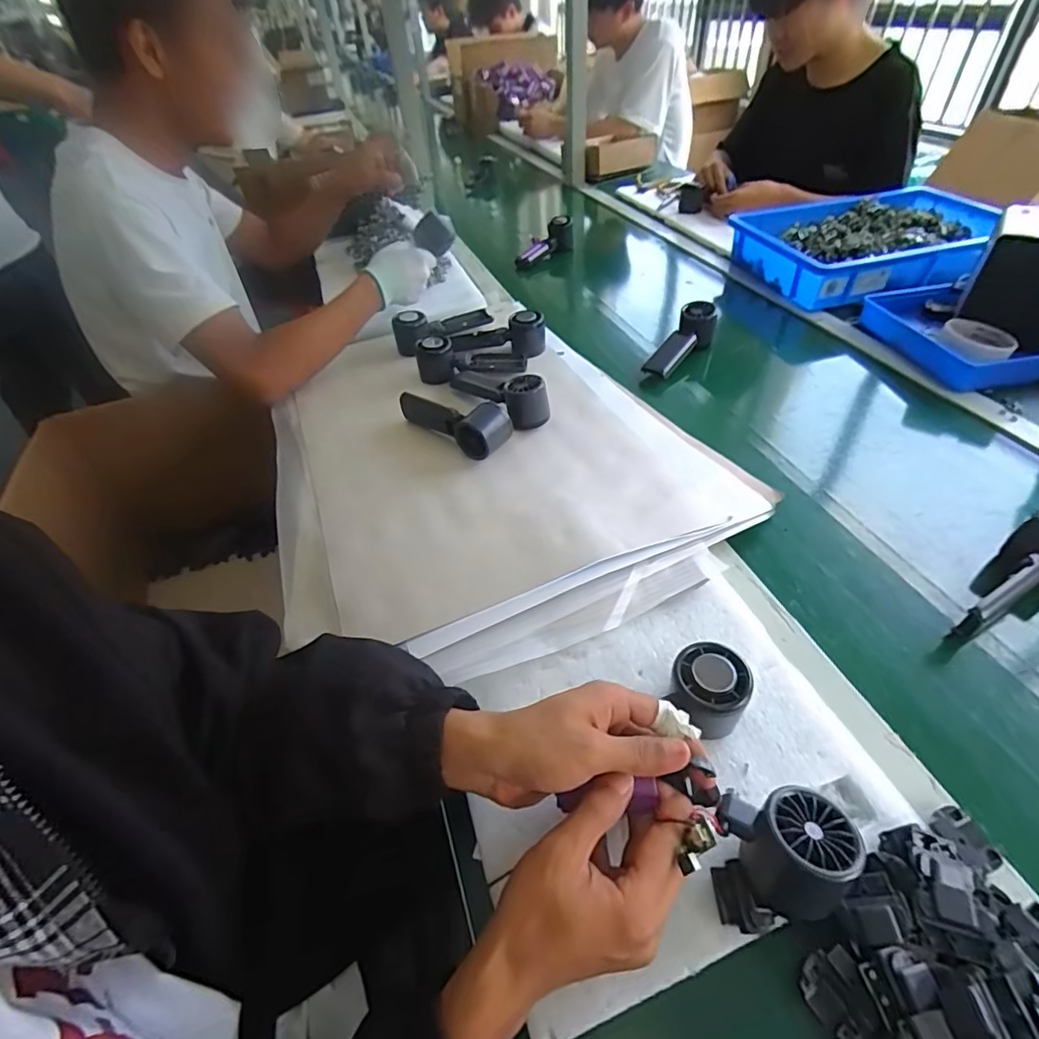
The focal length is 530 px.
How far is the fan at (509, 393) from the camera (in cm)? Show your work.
Opposite edges: (451, 387), (546, 389)
True size ~ 13.2 cm
Size in pixels = sqrt((546 - 451)**2 + (389 - 387)**2) = 95 px
Depth = focal length * true size / size in pixels = 530 * 13.2 / 95 = 73.6 cm
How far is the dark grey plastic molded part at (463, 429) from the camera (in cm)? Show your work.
Opposite edges: (402, 414), (513, 427)
True size ~ 14.8 cm
Size in pixels = sqrt((513 - 402)**2 + (427 - 414)**2) = 112 px
Depth = focal length * true size / size in pixels = 530 * 14.8 / 112 = 70.0 cm
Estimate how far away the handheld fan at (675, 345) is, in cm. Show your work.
Opposite edges: (712, 302), (659, 379)
True size ~ 14.5 cm
Size in pixels = sqrt((712 - 659)**2 + (379 - 302)**2) = 93 px
Depth = focal length * true size / size in pixels = 530 * 14.5 / 93 = 82.6 cm
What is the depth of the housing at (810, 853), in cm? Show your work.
Opposite edges: (835, 803), (763, 907)
True size ~ 7.7 cm
Size in pixels = sqrt((835 - 763)**2 + (907 - 803)**2) = 126 px
Depth = focal length * true size / size in pixels = 530 * 7.7 / 126 = 32.4 cm
